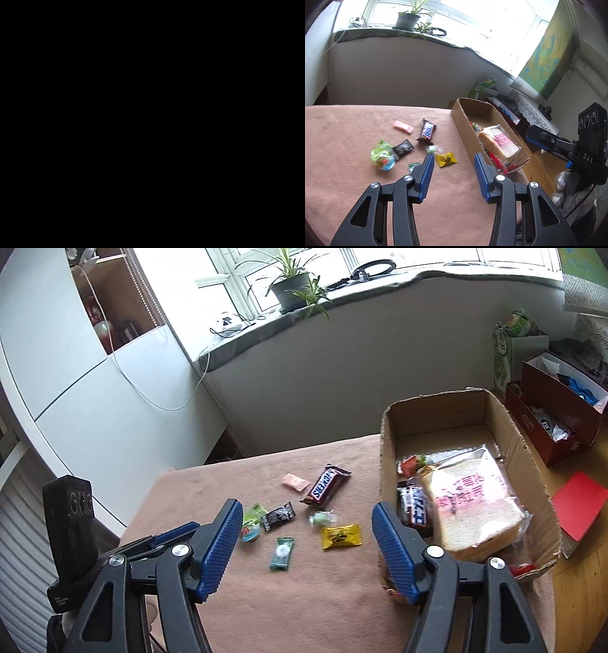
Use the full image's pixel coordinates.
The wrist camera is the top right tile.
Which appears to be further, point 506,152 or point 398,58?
point 398,58

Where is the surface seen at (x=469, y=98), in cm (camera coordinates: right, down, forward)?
(4.9, -8.9, 37.4)

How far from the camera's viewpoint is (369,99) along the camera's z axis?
2.021ft

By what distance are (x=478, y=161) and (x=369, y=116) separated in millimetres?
277

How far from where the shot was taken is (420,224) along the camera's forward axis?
13.5 centimetres

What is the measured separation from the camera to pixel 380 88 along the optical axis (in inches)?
23.81

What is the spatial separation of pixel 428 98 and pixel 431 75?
194mm

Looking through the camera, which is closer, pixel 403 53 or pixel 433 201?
pixel 433 201

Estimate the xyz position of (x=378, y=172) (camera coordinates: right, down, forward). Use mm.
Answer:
(-138, 85, 168)

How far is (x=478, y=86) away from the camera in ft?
2.900

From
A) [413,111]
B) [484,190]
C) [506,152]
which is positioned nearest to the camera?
[484,190]

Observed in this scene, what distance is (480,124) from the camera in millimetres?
406

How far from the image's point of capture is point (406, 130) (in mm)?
259

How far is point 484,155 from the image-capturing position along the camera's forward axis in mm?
230

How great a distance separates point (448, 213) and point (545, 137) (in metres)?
0.197

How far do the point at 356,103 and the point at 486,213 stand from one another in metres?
0.899

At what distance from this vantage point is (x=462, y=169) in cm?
25.3
